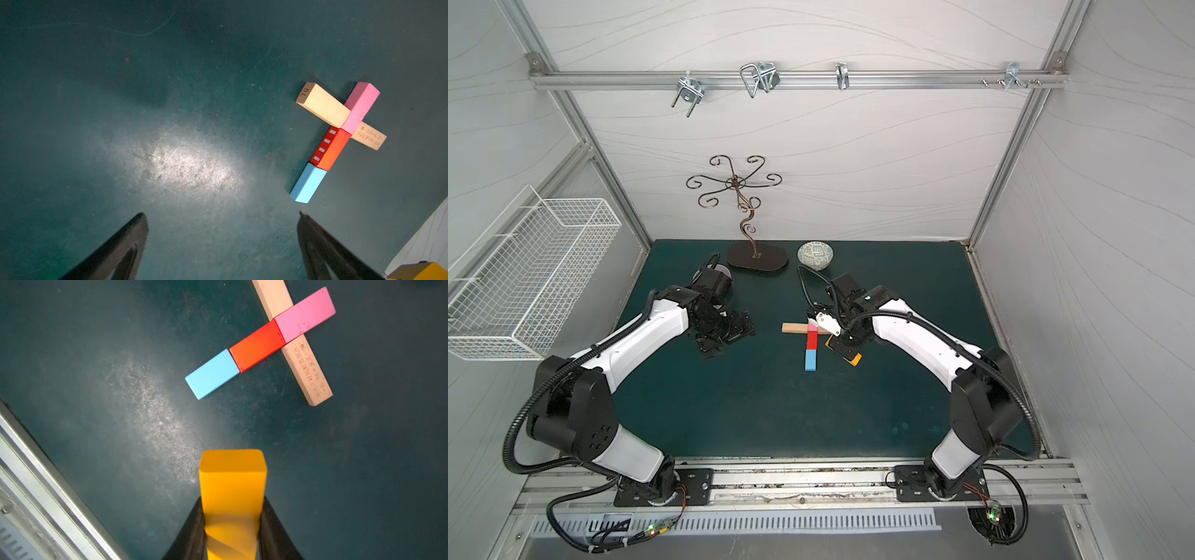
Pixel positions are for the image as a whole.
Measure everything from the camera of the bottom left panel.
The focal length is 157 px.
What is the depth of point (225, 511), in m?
0.078
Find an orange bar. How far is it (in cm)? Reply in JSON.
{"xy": [232, 474], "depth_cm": 7.0}
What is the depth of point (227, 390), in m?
0.200
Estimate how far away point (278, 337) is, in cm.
17.8
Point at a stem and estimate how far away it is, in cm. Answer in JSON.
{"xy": [256, 345], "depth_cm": 17.9}
